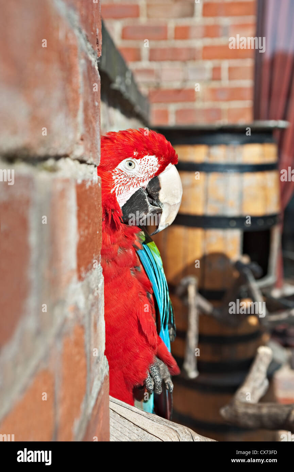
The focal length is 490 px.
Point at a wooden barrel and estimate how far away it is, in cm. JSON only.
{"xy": [210, 253], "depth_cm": 143.8}
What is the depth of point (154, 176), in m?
0.713
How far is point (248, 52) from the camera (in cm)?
184.7
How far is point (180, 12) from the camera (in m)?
1.793
